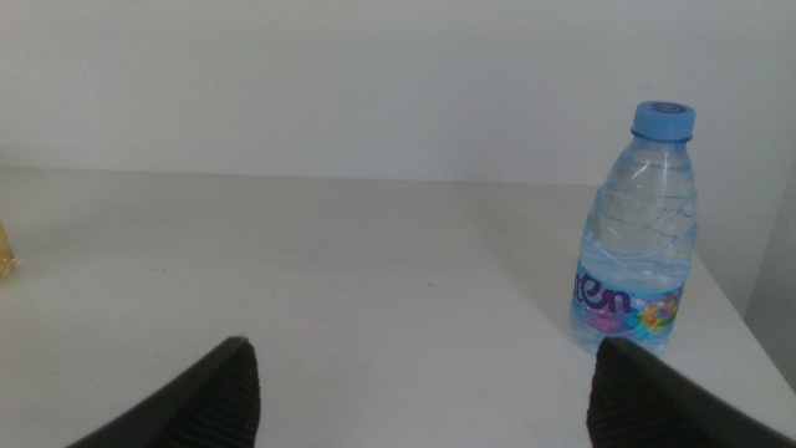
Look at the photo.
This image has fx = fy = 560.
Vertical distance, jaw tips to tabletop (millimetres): 175
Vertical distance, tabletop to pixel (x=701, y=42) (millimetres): 156
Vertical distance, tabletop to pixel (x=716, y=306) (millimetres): 0
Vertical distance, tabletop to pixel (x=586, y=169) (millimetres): 19
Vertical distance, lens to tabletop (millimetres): 258
